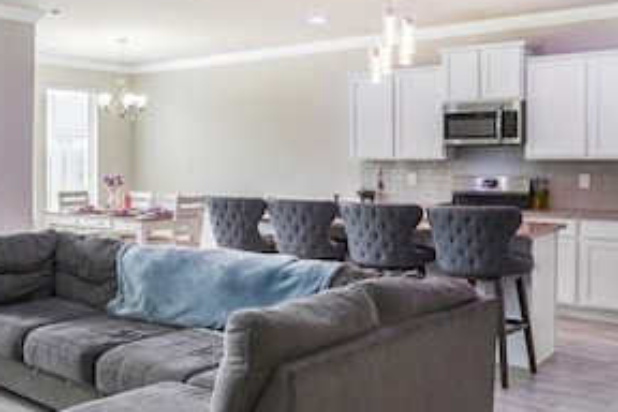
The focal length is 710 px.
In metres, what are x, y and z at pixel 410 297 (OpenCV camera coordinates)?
(0.35, 0.32, 2.73)

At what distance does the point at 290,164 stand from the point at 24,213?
3.48 metres

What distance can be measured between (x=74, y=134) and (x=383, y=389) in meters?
7.60

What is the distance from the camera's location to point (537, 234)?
4.85 metres

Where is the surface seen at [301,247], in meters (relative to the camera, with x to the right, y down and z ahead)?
(-0.07, 0.27, 4.83)

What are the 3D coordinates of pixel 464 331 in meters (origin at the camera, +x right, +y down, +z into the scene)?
(0.58, 0.48, 2.97)

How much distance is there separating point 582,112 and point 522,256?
8.10 ft

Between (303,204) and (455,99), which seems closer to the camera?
(303,204)

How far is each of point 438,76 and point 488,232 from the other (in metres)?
3.28

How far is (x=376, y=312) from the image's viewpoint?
2525mm

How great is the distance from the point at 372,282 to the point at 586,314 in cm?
448

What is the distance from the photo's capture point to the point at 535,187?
7046 mm

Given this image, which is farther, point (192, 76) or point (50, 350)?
point (192, 76)

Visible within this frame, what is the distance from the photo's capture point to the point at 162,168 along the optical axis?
9734mm

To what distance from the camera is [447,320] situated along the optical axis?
112 inches

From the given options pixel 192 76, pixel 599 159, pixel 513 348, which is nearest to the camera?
pixel 513 348

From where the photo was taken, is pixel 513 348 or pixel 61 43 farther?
pixel 61 43

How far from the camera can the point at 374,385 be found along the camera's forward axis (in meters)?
2.38

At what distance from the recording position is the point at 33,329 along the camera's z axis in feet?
11.8

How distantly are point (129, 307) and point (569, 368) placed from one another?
9.39 ft

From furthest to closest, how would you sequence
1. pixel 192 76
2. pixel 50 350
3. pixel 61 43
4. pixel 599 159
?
1. pixel 192 76
2. pixel 61 43
3. pixel 599 159
4. pixel 50 350

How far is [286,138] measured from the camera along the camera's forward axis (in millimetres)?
8615

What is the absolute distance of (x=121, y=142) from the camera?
9770mm
